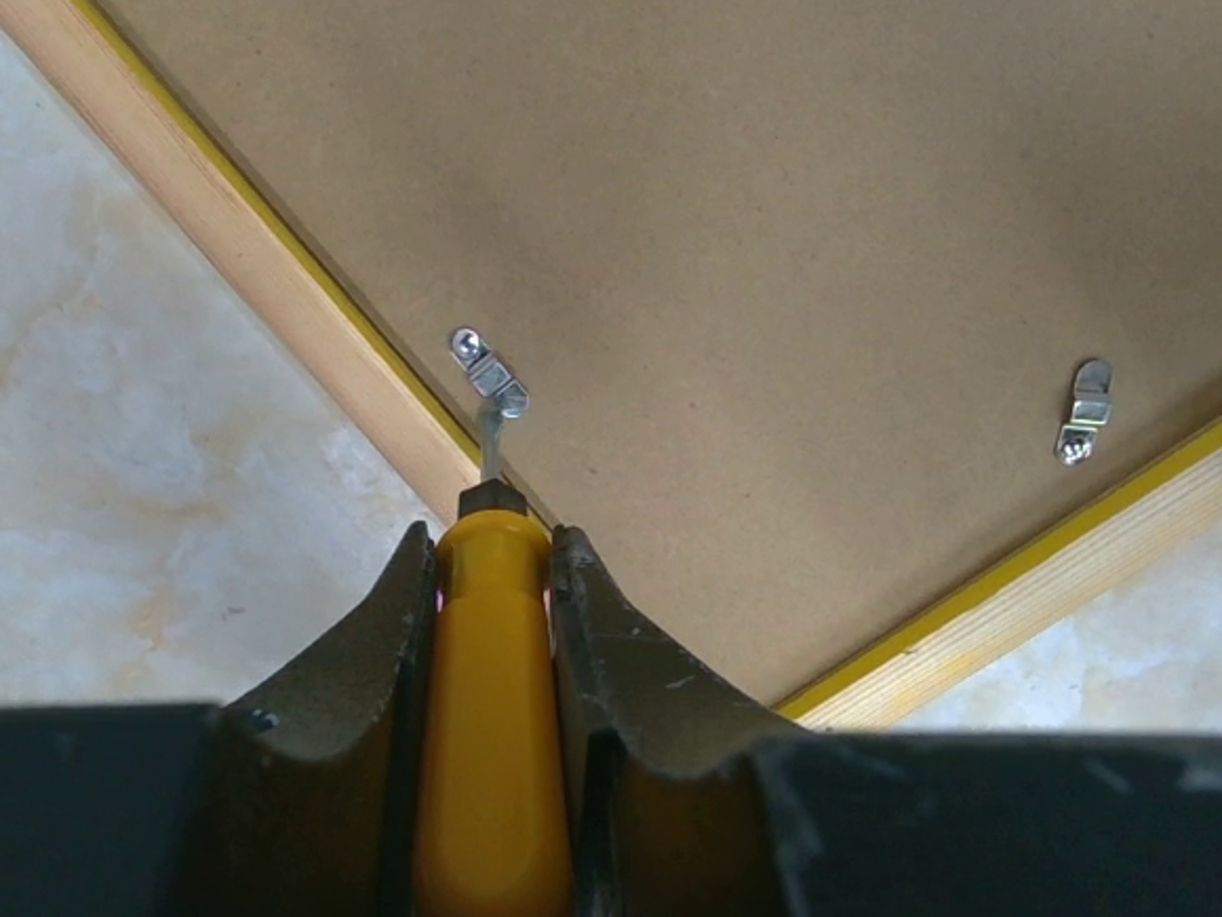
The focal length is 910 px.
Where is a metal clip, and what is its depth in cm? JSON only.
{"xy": [1075, 447], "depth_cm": 20.1}
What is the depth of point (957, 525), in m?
0.21
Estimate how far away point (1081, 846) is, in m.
0.03
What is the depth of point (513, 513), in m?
0.14
